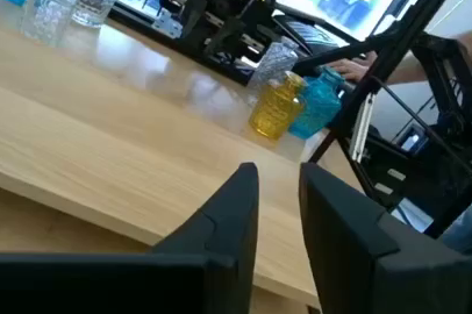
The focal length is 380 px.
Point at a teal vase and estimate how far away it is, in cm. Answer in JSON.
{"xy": [320, 95], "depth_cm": 64.1}
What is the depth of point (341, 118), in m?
0.787
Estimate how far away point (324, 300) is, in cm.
8.2
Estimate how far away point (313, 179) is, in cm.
9.2
